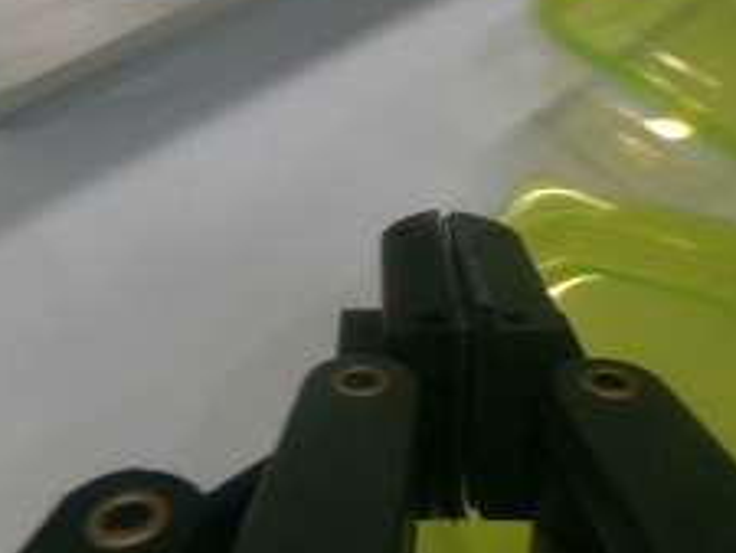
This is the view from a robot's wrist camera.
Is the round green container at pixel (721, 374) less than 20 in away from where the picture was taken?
Yes.

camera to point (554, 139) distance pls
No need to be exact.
26 cm.

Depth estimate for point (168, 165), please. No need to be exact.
25 cm.

